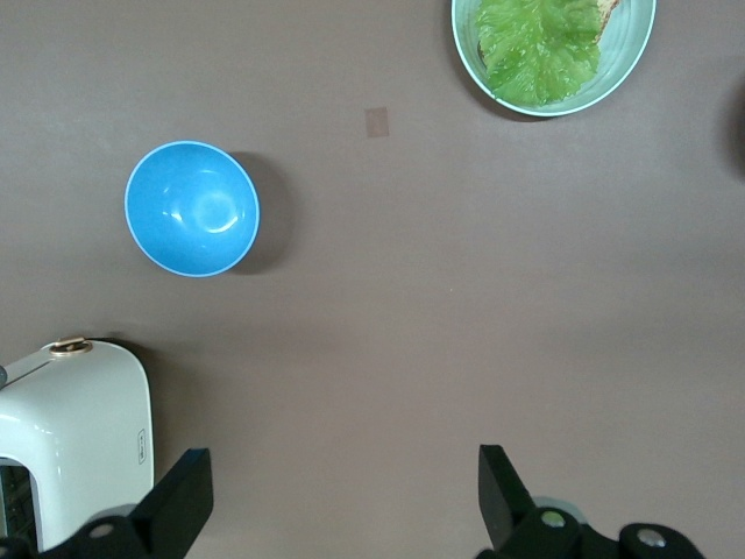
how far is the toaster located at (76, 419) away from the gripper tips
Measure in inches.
14.7 in
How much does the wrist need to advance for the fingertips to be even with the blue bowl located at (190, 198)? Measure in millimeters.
337 mm
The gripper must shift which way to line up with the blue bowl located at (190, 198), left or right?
left
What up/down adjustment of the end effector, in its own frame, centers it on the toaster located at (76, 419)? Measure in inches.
3.4 in down
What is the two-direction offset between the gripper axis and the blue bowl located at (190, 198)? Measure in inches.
7.6 in left; 5.0 in up
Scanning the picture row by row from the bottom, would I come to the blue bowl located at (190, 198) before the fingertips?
no
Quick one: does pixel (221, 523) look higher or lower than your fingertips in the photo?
lower
